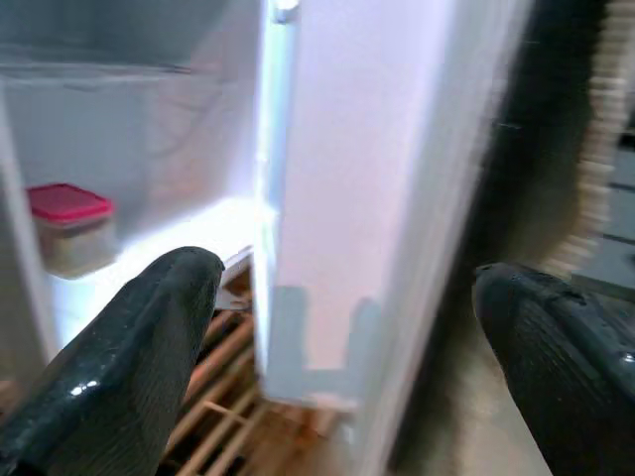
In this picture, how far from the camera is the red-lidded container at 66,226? Approx. 378 millimeters
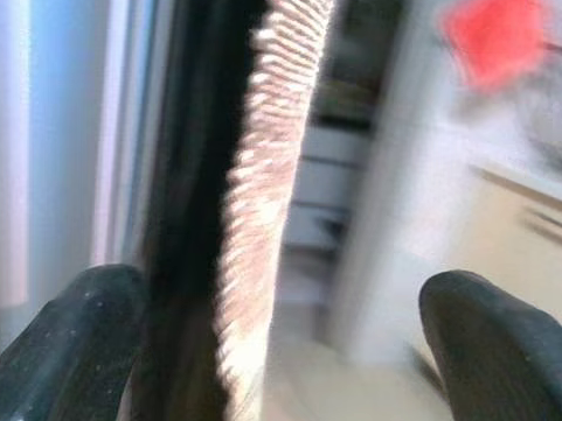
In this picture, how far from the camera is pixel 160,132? Approx. 90 millimeters
